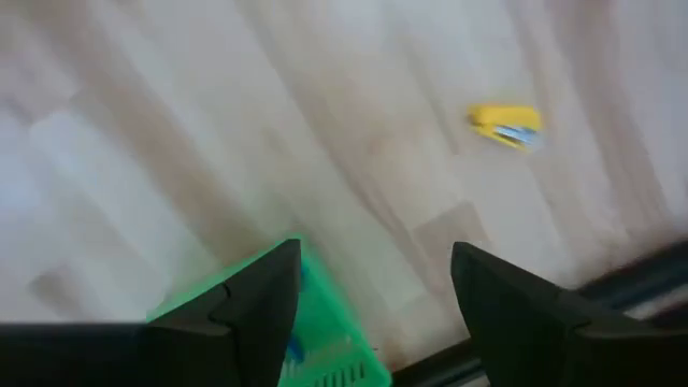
**Give the coordinates of the small yellow stapler relative to where the fingertips meet when the gripper is closed, in cm, camera axes x forward, y right, z up.**
[9.4, 8.5, 6.1]

